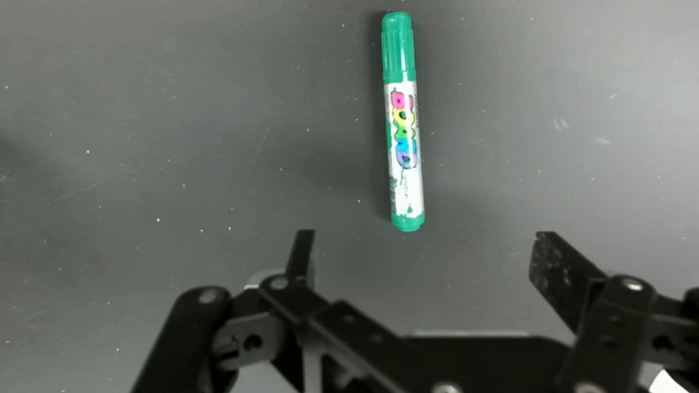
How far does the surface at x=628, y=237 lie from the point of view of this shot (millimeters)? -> 260 millimeters
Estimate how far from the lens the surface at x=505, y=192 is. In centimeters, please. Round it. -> 25 centimeters
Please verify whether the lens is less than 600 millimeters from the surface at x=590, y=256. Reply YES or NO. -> YES
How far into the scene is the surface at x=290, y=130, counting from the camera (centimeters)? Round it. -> 24 centimeters
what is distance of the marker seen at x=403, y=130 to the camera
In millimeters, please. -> 215 millimeters
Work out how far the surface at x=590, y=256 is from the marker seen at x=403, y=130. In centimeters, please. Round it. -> 16 centimeters
